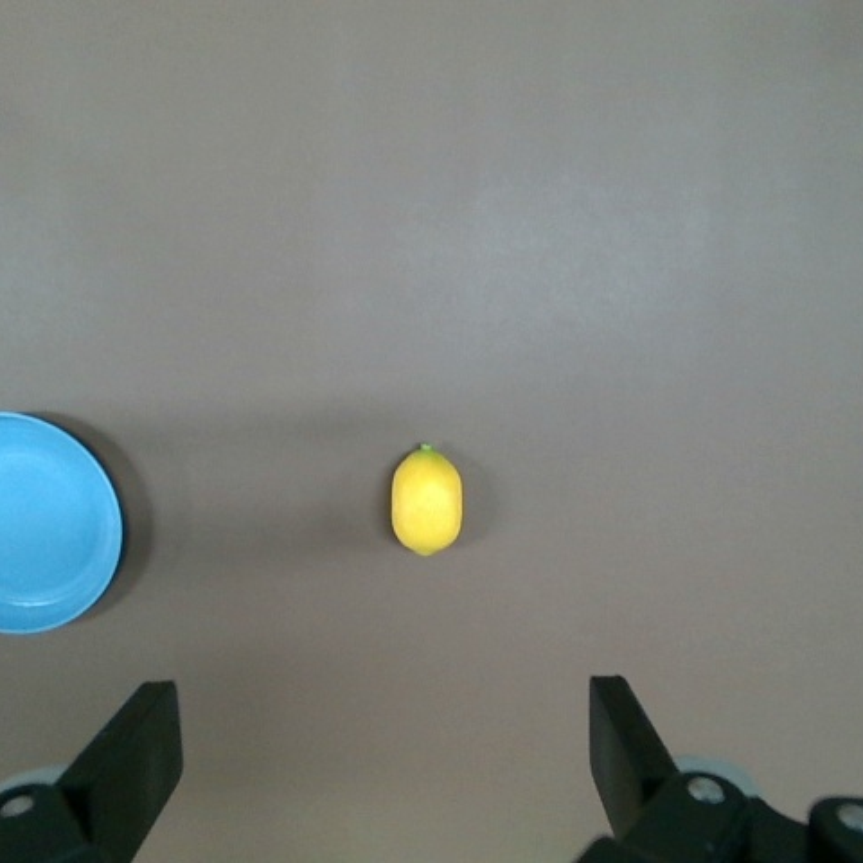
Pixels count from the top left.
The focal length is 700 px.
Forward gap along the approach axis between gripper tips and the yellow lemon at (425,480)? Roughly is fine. 0.40 metres
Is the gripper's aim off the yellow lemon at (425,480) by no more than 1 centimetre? No
